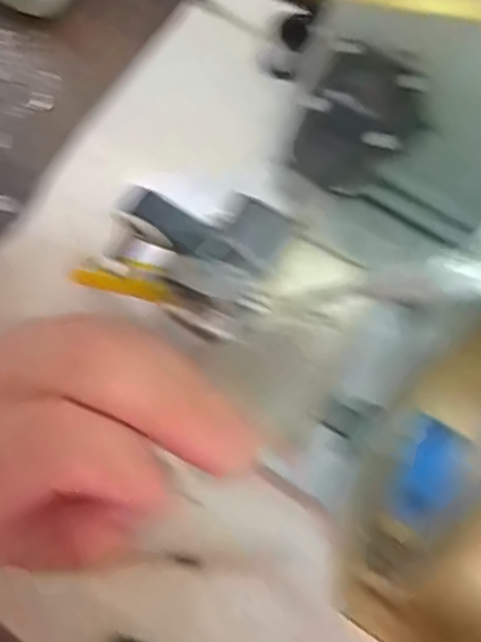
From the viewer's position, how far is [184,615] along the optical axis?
12.68 inches

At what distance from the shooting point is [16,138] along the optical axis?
34.0 centimetres

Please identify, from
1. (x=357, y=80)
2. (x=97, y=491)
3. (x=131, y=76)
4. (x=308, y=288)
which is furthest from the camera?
(x=131, y=76)

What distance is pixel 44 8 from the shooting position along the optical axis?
1.134ft

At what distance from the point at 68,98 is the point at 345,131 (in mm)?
188

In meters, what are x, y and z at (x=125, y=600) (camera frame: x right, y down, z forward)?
(-0.057, 0.129, 0.321)

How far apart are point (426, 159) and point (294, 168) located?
62 millimetres

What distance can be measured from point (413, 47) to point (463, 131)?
0.050 meters

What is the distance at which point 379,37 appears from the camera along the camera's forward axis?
9.72 inches

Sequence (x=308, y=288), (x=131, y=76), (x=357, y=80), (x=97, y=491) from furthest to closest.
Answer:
(x=131, y=76) > (x=308, y=288) > (x=357, y=80) > (x=97, y=491)

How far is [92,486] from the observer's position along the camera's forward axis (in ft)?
0.567

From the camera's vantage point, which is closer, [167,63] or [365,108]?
[365,108]

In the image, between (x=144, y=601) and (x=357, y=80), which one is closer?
(x=357, y=80)

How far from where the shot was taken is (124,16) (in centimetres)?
36.2

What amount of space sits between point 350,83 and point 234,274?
0.105 meters

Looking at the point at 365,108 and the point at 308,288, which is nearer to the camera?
the point at 365,108

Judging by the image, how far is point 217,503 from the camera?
1.052ft

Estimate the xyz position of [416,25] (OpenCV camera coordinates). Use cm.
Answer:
(7.4, -12.3, 24.2)

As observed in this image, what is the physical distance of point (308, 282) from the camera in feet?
1.008

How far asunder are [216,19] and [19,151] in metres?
0.151

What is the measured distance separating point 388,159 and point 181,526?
0.201 m

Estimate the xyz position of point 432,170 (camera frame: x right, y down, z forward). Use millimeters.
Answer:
(91, -73, 292)

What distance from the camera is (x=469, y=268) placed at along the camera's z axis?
17.0 centimetres
